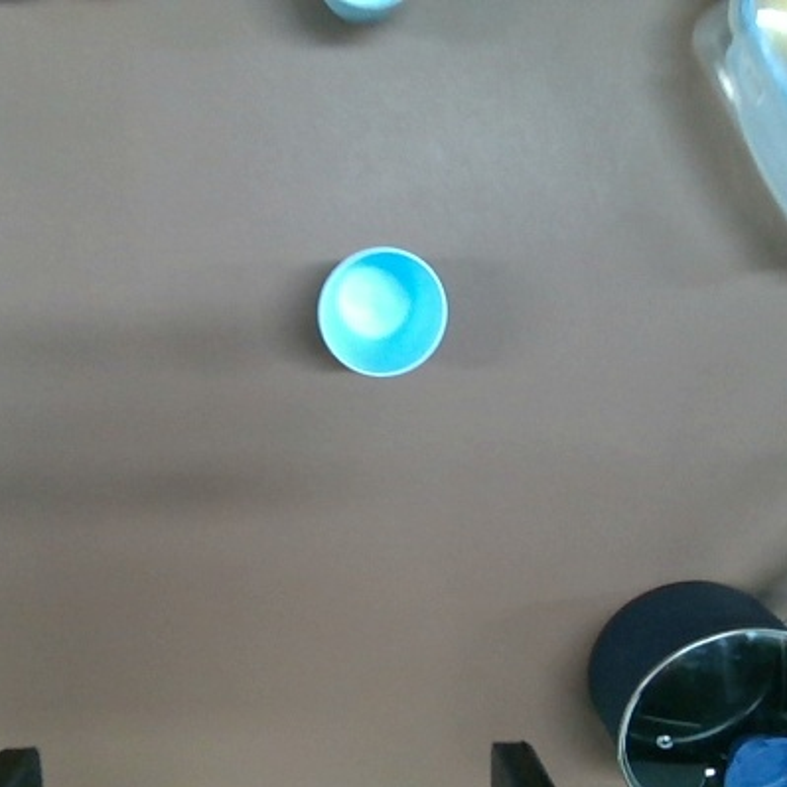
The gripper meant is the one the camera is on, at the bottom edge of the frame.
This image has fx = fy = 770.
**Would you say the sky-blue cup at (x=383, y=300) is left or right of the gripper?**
Right

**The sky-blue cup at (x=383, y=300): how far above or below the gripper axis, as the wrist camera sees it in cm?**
13.7 cm up

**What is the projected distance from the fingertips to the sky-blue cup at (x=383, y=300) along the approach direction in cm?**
37.6 cm

